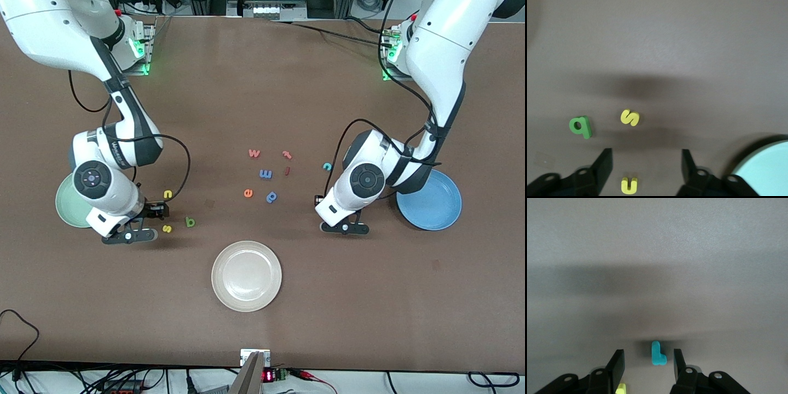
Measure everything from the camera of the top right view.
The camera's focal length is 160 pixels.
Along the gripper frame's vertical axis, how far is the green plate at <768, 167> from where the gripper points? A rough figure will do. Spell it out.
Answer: Two inches down
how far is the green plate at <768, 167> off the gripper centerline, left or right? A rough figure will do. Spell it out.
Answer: Seven inches right
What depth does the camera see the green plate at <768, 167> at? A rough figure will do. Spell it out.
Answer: Nine inches
